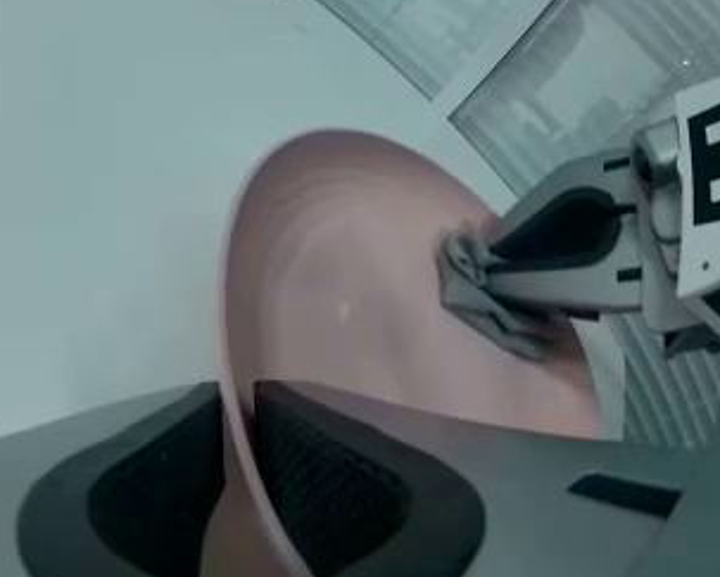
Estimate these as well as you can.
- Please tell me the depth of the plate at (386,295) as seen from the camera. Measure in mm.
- 191 mm
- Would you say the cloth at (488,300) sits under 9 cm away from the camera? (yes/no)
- No
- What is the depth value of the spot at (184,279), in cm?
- 12.6 cm
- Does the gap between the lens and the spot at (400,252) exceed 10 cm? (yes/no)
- Yes
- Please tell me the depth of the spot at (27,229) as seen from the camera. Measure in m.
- 0.087 m
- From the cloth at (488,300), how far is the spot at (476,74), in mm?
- 354 mm
